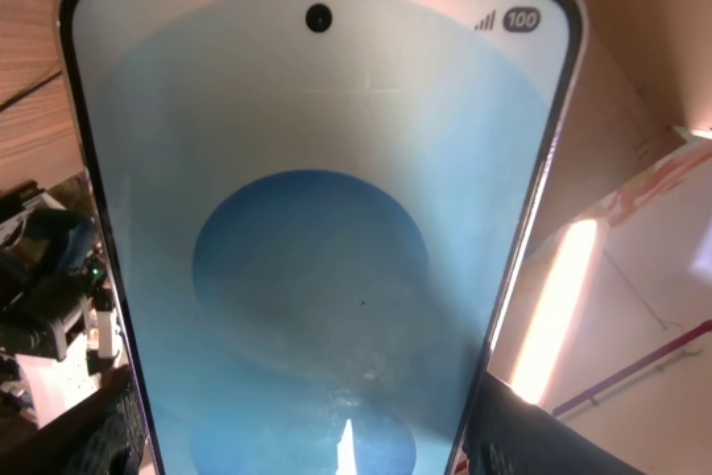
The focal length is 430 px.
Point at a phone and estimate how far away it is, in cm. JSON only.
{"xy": [318, 136], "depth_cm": 6.3}
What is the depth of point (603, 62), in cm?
78.4
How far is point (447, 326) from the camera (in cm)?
7.7
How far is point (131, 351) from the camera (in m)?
0.081
